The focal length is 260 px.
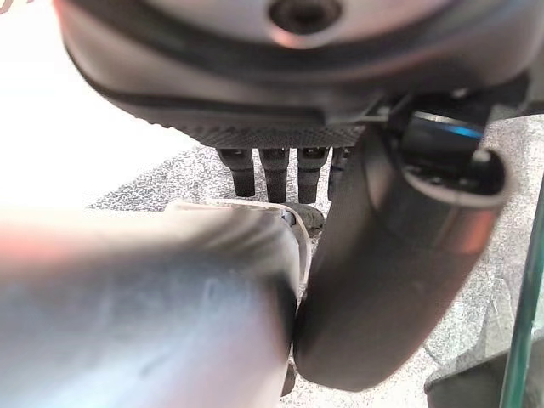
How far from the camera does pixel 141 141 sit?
0.466 m

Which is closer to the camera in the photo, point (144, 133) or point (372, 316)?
point (372, 316)

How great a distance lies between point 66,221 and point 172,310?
0.108ft

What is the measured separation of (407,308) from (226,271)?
0.172ft

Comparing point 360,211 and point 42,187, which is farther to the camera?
point 42,187

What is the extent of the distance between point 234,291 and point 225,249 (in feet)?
0.046

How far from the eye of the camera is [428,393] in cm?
49.5

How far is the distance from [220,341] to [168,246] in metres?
0.031

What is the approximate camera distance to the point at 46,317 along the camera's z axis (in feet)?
0.152

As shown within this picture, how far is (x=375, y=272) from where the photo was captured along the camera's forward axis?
0.061 m

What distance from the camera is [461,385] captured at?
0.472 metres

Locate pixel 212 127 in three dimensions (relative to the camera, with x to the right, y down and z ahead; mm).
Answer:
(-20, -24, 69)

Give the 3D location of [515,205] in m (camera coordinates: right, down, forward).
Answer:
(0.501, -0.021, 0.558)

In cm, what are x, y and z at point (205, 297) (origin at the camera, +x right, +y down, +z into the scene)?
(-2.3, 2.4, 7.4)

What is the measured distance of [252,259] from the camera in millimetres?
89

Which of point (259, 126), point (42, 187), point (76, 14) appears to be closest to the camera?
point (76, 14)

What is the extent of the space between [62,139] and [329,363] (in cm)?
57.5

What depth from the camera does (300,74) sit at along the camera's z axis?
0.170ft

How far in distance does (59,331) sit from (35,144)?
580 millimetres

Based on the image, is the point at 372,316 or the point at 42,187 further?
the point at 42,187

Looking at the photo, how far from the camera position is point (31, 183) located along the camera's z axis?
0.441 m

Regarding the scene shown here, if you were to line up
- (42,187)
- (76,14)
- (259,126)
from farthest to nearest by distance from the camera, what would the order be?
(42,187) → (259,126) → (76,14)

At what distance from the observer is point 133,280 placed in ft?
0.206
